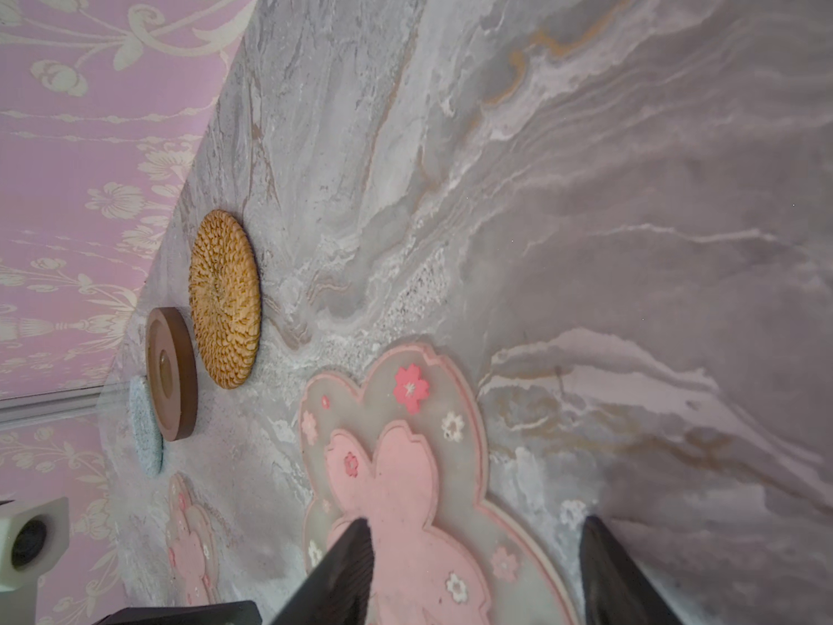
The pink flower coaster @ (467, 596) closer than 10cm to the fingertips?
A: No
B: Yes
B
